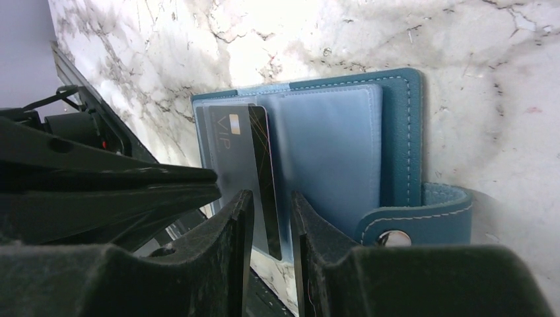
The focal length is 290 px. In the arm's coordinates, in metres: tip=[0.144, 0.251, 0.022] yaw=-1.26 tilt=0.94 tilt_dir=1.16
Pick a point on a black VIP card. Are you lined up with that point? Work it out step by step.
Black VIP card: at (238, 146)
Going straight down, the gripper lands at: (276, 194)
Gap right in the picture ≈ -0.029 m
Gap up in the picture ≈ 0.021 m
Picture right, in the arm's axes = (cos(yaw), sin(yaw)) = (cos(-1.26), sin(-1.26)) = (0.306, -0.952)
Picture up, in the arm's axes = (-sin(yaw), cos(yaw)) = (0.952, 0.306)
Move = gap right · picture right + gap up · picture up = -0.029 · (0.306, -0.952) + 0.021 · (0.952, 0.306) = (0.011, 0.034) m
New position = tip + move = (0.144, 0.251) + (0.011, 0.034) = (0.155, 0.285) m
Distance to move = √(0.011² + 0.034²) = 0.036 m
Lined up (within 0.02 m)? 0.036 ≥ 0.02, so no
